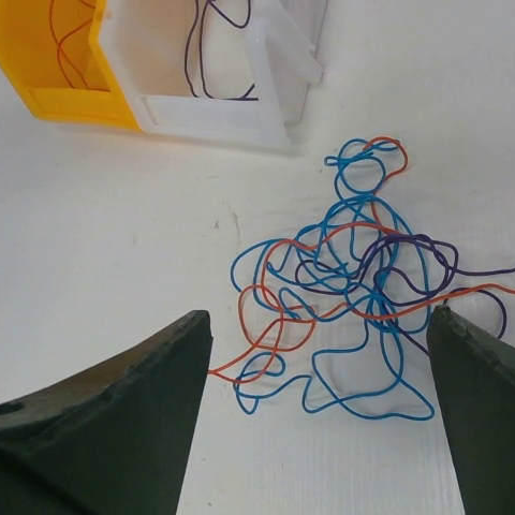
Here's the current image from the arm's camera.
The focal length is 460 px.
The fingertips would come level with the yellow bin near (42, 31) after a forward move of 29.1 cm.
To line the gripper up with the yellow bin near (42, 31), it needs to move 22.1 cm to the left.
